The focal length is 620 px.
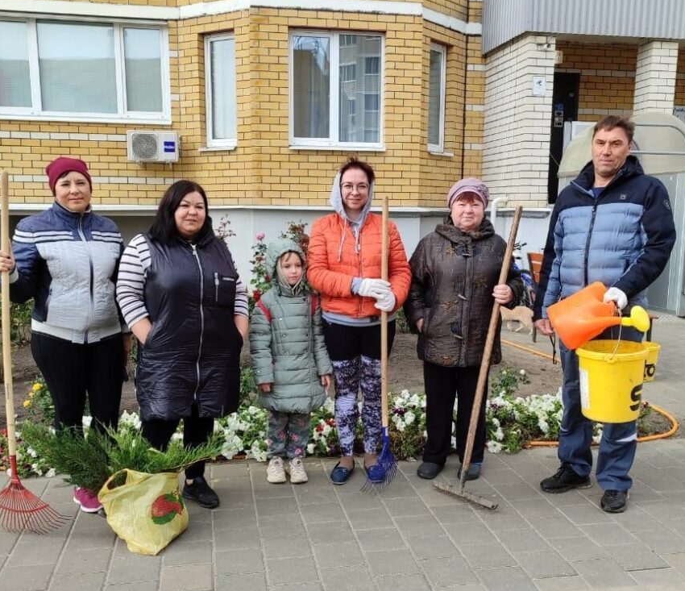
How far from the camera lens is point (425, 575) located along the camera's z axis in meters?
2.83

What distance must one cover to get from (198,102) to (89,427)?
6.54 metres

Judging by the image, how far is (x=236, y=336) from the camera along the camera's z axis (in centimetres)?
332

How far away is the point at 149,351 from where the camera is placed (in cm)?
312

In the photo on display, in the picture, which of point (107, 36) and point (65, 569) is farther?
point (107, 36)

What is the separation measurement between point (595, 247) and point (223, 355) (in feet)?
6.74

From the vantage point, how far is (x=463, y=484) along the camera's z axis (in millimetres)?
3616

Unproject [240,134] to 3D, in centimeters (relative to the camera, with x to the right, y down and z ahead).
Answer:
(-139, -220, 856)

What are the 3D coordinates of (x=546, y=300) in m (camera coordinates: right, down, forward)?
(1.20, 0.03, 3.66)

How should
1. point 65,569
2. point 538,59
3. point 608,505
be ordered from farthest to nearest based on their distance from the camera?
point 538,59
point 608,505
point 65,569

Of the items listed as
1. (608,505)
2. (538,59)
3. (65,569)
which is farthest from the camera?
(538,59)

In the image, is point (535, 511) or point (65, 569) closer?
point (65, 569)

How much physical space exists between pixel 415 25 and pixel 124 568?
7876mm

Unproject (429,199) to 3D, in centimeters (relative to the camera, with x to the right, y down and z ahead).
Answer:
(128, -141, 920)

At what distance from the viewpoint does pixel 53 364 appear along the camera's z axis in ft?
10.4

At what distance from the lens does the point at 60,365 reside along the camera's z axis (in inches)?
125

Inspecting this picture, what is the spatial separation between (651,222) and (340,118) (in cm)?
630

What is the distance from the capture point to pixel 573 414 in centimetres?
362

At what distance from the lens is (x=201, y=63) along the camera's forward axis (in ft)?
29.2

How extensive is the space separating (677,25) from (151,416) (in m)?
9.34

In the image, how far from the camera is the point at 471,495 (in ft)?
11.5

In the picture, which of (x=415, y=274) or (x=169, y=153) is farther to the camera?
(x=169, y=153)

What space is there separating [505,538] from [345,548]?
0.82m
